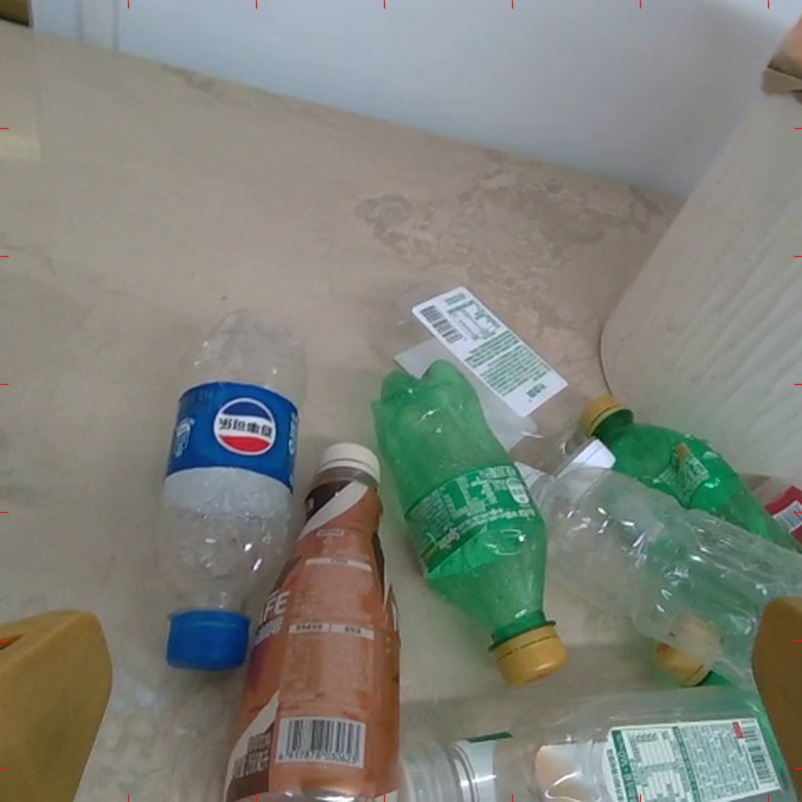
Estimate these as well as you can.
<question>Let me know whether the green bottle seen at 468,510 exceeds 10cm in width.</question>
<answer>No.</answer>
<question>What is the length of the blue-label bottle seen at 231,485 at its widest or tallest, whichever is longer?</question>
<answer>15.4cm.</answer>
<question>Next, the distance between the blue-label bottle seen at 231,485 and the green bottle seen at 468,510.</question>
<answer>10.3cm.</answer>
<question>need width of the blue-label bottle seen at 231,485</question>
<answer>5.2cm.</answer>
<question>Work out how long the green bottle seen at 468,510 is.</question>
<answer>15.0cm.</answer>
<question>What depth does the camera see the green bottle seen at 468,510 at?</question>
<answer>29.2cm.</answer>
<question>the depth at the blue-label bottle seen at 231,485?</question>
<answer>26.4cm.</answer>
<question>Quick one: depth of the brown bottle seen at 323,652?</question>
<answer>22.9cm.</answer>
